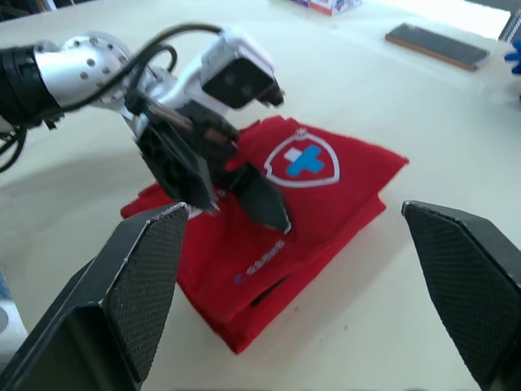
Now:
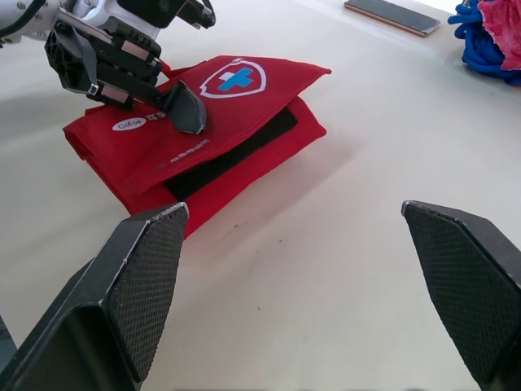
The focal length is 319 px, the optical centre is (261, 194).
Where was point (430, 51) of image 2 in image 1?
[481, 86]
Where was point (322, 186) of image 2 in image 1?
[384, 260]
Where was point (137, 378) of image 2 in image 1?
on the gripper
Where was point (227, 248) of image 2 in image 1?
[291, 336]
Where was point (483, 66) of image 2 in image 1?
out of view
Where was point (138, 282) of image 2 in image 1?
on the gripper
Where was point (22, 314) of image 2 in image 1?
out of view
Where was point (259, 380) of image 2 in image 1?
out of view
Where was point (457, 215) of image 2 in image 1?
on the gripper
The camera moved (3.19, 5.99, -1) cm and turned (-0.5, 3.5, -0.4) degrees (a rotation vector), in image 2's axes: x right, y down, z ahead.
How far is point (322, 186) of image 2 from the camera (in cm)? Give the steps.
Match in image 1: (384, 260)
Lens distortion: small
Corrected for the turn = (384, 260) rotated by (0.5, -3.5, 0.4) degrees = (361, 257)
Parallax in y = 257 − 186 = 71 px
Pixels from centre = 257 − 194 = 63 px
Depth = (focal length × move down − pixels from centre × move ahead) ÷ parallax = (319 × 5.99 − 63 × (-1)) ÷ 71 = (1910.81 − (-63)) ÷ 71 = 1973.81 ÷ 71 = 27.8 cm
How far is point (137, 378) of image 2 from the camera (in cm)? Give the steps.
Match in image 1: it moves with the camera, so can't triangulate
Depth by eye ≈ 6.5 cm
